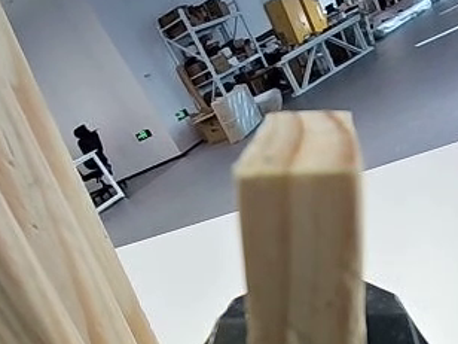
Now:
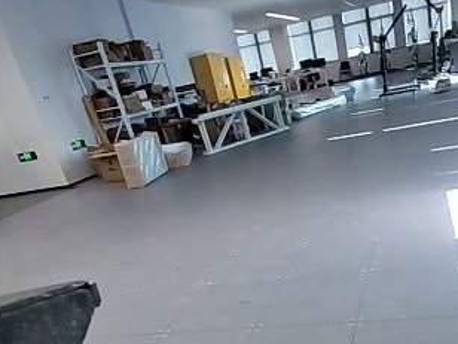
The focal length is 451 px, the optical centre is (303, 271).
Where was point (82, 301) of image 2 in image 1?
on the gripper
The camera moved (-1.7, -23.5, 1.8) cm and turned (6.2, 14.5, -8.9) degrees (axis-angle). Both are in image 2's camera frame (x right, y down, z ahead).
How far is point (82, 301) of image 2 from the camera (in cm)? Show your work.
Match in image 1: it moves with the camera, so can't triangulate
Estimated depth ≈ 9.2 cm
